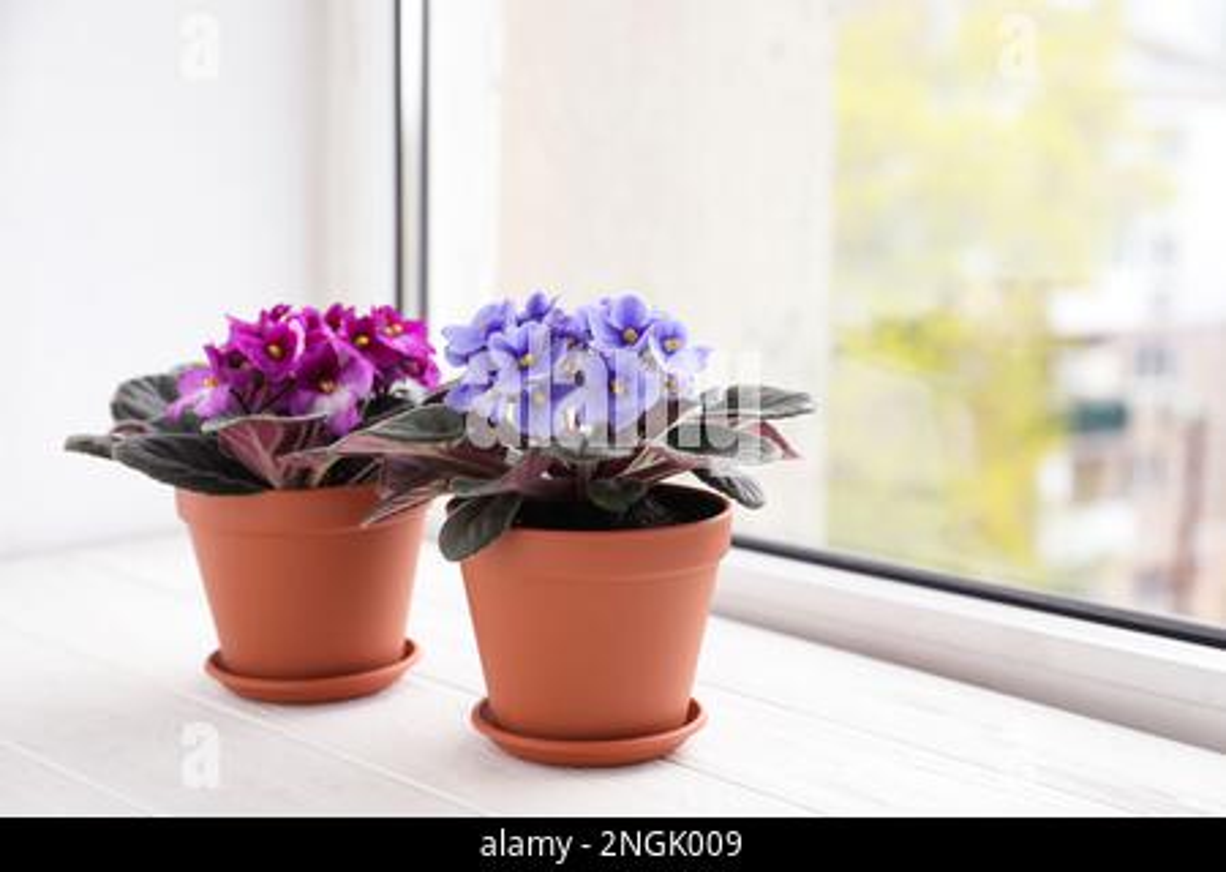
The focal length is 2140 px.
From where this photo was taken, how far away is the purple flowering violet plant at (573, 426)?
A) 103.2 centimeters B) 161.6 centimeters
A

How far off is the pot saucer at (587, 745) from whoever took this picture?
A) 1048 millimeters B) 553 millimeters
A

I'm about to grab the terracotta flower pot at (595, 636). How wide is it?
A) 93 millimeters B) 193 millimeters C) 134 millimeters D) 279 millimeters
C

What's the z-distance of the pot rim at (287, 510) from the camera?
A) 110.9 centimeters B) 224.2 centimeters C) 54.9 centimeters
A

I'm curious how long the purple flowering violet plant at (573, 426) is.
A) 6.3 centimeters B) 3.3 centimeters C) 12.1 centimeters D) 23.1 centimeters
D

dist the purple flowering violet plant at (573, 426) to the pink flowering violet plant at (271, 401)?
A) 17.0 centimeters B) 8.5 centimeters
A

